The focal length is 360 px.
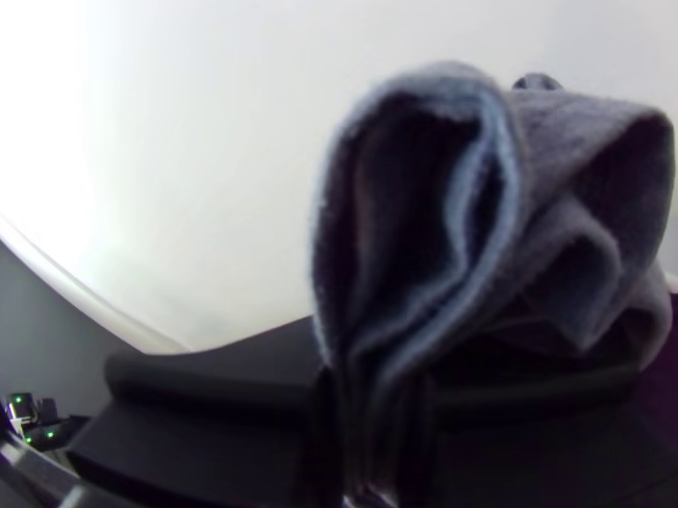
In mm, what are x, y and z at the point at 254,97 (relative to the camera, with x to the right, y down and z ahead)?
(-85, -150, 319)

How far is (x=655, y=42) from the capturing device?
0.525ft

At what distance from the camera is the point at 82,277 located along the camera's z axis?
98.4 cm

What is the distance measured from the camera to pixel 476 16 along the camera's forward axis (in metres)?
0.21

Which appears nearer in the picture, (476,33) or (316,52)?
(476,33)

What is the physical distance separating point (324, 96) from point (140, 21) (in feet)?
0.71

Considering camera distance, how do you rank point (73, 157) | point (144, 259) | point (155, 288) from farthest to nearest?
1. point (155, 288)
2. point (144, 259)
3. point (73, 157)

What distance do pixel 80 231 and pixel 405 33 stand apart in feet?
2.71

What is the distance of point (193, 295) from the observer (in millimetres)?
755

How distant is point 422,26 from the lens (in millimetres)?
226

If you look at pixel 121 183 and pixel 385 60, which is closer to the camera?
pixel 385 60

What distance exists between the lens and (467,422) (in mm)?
39

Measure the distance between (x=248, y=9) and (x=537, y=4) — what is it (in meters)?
0.23

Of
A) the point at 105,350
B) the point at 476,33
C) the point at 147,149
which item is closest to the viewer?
the point at 476,33

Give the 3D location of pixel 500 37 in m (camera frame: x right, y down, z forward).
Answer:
(0.121, -0.163, 0.215)

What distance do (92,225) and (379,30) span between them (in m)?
0.71

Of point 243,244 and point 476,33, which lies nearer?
point 476,33

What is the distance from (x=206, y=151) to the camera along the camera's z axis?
39.7 centimetres

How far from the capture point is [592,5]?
0.16m

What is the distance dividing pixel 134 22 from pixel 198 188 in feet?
0.80

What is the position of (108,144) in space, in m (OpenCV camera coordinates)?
(-0.344, -0.149, 0.429)

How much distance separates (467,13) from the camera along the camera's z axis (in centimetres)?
20.7

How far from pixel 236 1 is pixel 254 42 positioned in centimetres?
4.2
